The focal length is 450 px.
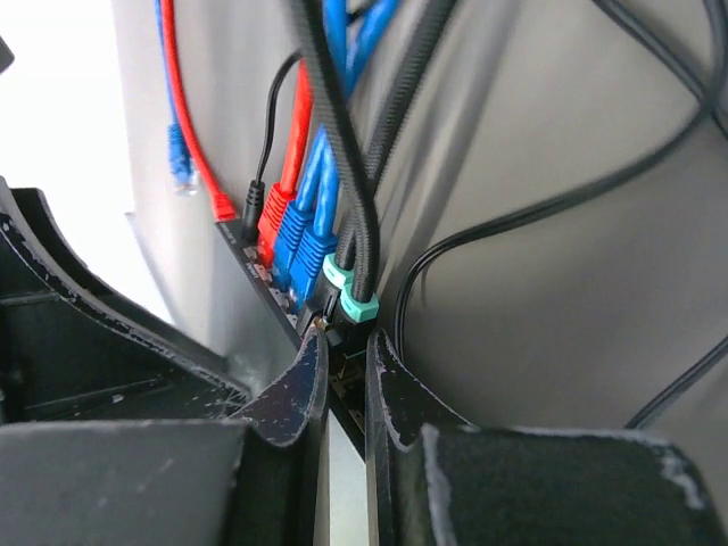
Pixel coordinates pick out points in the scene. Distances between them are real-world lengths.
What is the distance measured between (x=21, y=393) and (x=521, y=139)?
6.49 inches

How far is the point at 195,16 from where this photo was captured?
0.226 meters

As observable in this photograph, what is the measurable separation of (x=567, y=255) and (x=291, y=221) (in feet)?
0.302

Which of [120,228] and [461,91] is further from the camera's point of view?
[120,228]

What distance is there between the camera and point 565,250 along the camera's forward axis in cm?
9.1

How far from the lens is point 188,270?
348mm

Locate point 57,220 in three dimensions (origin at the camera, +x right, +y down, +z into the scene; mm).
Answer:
(-376, -70, 541)

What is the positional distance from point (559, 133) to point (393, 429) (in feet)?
0.210

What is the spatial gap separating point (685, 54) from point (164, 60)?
292mm

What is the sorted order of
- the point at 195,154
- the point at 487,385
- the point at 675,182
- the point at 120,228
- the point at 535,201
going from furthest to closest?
the point at 120,228 → the point at 195,154 → the point at 487,385 → the point at 535,201 → the point at 675,182

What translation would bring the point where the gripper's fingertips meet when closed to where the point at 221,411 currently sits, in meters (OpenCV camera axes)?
(-0.053, 0.033, 0.026)

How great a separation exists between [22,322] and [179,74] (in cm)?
18.6

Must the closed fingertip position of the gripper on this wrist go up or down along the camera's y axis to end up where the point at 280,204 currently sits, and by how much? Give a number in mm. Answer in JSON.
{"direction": "up", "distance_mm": 46}

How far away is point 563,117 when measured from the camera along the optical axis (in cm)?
8.5

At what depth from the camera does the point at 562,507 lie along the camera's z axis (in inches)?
1.20

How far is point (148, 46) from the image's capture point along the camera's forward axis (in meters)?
0.309

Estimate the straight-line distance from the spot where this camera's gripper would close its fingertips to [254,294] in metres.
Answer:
0.048

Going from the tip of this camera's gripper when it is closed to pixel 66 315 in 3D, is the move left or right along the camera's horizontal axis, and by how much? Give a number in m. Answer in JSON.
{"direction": "left", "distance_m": 0.094}

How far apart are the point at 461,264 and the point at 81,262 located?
6.82 inches

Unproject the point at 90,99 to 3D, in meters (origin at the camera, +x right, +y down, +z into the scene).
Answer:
(-0.296, -0.192, 0.477)

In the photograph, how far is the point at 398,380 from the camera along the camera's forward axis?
0.098 m

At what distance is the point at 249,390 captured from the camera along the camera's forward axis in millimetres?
184

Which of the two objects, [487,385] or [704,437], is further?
[487,385]

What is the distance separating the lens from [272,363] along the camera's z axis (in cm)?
17.3

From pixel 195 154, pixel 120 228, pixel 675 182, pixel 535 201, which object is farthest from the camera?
pixel 120 228

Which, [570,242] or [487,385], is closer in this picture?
[570,242]

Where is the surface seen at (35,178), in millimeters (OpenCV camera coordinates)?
(-371, -112, 498)
